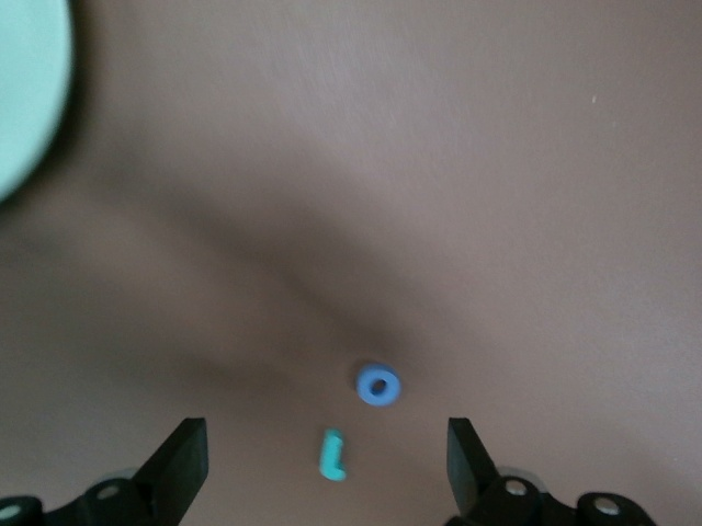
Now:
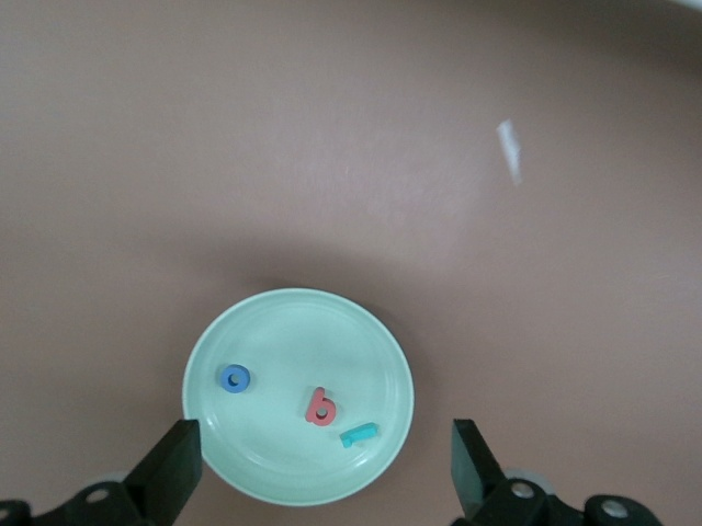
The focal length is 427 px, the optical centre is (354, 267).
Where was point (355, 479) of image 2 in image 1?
out of view
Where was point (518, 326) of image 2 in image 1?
[326, 74]
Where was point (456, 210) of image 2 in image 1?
out of view
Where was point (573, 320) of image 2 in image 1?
[421, 108]
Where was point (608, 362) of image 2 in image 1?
[449, 206]
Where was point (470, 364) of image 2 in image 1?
[219, 108]
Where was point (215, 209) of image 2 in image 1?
out of view
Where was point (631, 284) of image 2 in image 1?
[537, 88]
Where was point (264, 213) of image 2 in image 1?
out of view
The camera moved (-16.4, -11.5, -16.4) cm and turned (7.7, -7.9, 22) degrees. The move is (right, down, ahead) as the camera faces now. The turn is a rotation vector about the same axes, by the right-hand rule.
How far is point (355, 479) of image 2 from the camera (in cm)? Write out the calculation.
In image 1: out of view, so can't triangulate
Depth ≈ 38.1 cm
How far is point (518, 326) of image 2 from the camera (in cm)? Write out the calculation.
In image 1: (326, 74)
Lens distortion: small
Without the rotation = (326, 74) rotated by (-7.7, 7.9, -22) degrees = (328, 152)
Disparity in x = 328 − 518 = -190 px
Pixels from centre = 328 − 354 = -26 px
Depth = (focal length × move right − pixels from centre × move ahead) ÷ disparity = (427 × (-16.4) − (-26) × (-16.4)) ÷ (-190) = (-7002.8 − 426.4) ÷ (-190) = -7429.2 ÷ (-190) = 39.1 cm
